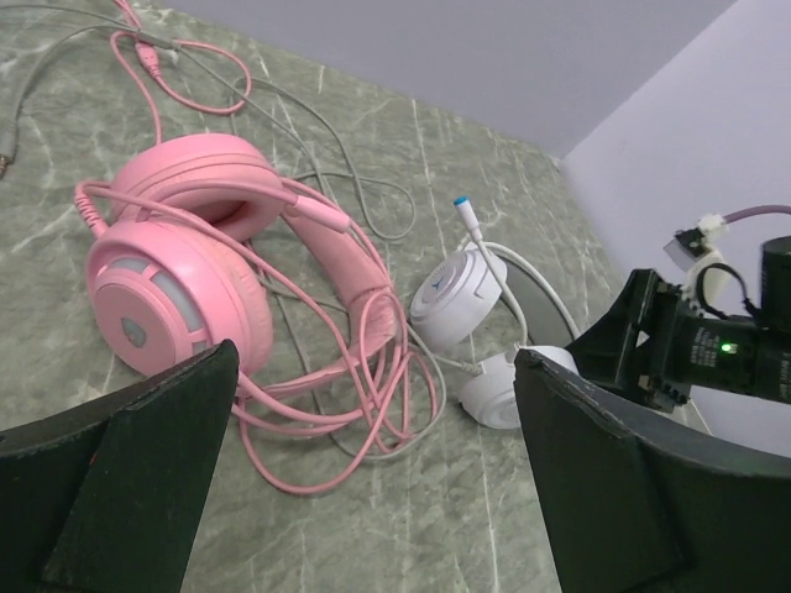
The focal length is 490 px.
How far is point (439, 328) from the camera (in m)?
0.383
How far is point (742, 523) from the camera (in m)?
0.054
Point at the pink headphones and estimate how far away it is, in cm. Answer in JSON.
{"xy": [174, 289], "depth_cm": 22.8}
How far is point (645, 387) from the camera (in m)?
0.383
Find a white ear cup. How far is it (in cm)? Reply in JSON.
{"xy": [460, 293], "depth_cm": 37.4}
